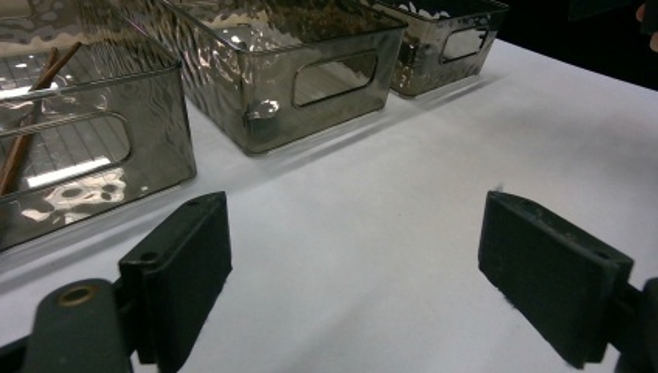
| the point at column 452, row 25 distance from viewpoint | 315 millimetres |
| closest to lens, the point at column 148, row 39 or the point at column 418, row 100 | the point at column 148, row 39 |
| nearest pick (the point at column 315, row 254, the point at column 273, row 314) | the point at column 273, row 314 |
| the point at column 550, row 61 range from camera | 497 millimetres |
| estimated depth of the point at column 506, row 345 | 161 millimetres |
| line length the point at column 273, row 314 to the point at column 452, row 25 | 299 millimetres |
